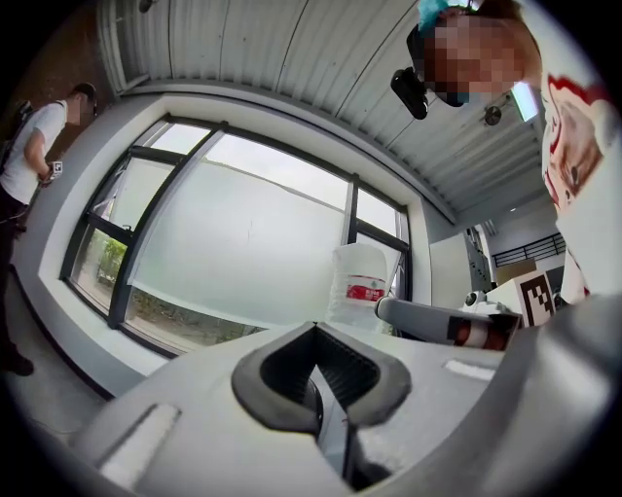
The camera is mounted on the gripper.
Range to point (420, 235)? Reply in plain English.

Measured from the camera, point (420, 235) is 1.49 metres away.

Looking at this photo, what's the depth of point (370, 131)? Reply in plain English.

The depth of point (370, 131) is 1.30 metres.

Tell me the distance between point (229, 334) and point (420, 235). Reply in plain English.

The distance from point (229, 334) to point (420, 235) is 2.11 metres.

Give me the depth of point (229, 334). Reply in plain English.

The photo places point (229, 334) at a depth of 0.89 metres.

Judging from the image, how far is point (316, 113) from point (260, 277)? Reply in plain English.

The vector from point (316, 113) to point (260, 277) has a length of 1.62 metres.

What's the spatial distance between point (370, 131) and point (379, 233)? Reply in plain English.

The 3D distance between point (370, 131) and point (379, 233) comes to 1.15 metres.

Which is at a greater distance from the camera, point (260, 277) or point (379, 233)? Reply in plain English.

Looking at point (260, 277) and point (379, 233), the one further back is point (379, 233).

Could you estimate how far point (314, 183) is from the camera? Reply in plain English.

Point (314, 183) has a depth from the camera of 1.44 metres.

